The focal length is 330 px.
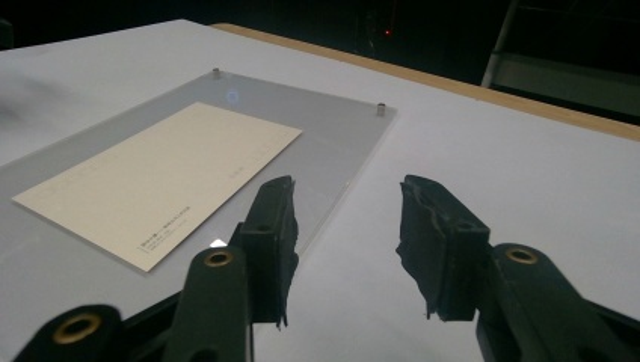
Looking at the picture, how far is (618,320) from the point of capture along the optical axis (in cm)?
5.7

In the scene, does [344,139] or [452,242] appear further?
[344,139]

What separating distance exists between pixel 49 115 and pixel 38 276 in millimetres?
223

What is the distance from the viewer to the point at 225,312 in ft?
0.178

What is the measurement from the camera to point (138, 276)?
184mm

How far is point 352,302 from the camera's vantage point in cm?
17.6

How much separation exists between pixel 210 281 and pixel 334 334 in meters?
0.119

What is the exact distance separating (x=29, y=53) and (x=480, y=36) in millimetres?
1671

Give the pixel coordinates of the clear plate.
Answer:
(338, 148)

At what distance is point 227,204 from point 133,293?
80 mm

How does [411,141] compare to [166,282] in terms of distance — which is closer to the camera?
[166,282]

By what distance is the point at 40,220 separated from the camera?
8.45 inches

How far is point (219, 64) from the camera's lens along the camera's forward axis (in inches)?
18.08

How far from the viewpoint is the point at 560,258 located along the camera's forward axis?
20.5 centimetres

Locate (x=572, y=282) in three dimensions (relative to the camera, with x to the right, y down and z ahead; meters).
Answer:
(0.149, 0.060, 0.191)

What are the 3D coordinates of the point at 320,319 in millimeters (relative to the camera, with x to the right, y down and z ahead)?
(1, 71, 168)

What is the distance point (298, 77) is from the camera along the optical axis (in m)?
0.428

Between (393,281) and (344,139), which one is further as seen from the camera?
(344,139)

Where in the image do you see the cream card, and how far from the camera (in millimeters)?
(163,177), 255 millimeters
